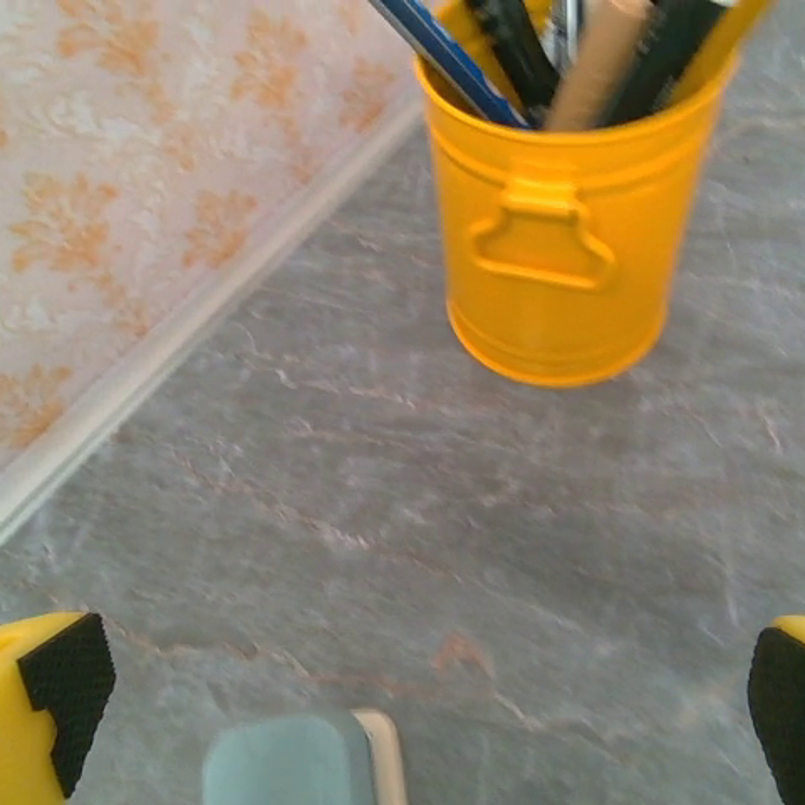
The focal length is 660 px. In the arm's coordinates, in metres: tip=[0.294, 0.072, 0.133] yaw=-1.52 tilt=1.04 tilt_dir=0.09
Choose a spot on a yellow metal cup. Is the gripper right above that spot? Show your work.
Yellow metal cup: at (574, 218)
Spot straight below the gripper: (467, 749)
Gap right in the image ≈ 0.037 m
Gap up in the image ≈ 0.122 m
Image right, in the arm's axes = (cos(yaw), sin(yaw)) = (cos(-1.52), sin(-1.52)) = (0.051, -0.999)
Image up, in the arm's axes = (-sin(yaw), cos(yaw)) = (0.999, 0.051)
Move = gap right × image right + gap up × image up = 0.037 × (0.051, -0.999) + 0.122 × (0.999, 0.051) = (0.124, -0.031) m
New position = tip + move = (0.294, 0.072) + (0.124, -0.031) = (0.418, 0.041) m
Length of the move = √(0.124² + (-0.031)²) = 0.128 m
Lined up (within 0.02 m)? 0.128 ≥ 0.02, so no
